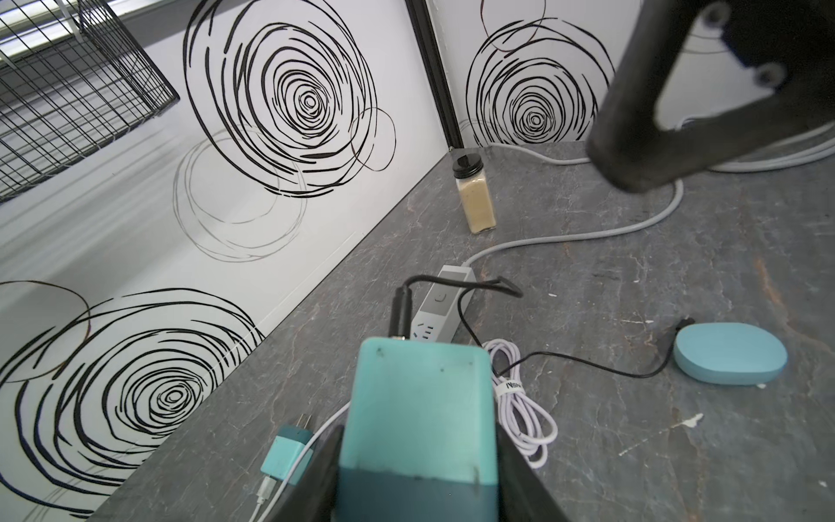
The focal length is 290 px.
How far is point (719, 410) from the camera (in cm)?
21.6
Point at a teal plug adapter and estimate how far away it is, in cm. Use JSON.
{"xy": [294, 436], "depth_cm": 31.3}
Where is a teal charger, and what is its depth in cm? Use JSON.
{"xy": [419, 463], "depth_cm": 6.9}
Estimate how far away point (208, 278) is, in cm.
46.7
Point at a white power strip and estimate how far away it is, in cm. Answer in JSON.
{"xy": [436, 321], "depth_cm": 33.7}
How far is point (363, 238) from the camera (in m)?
0.637
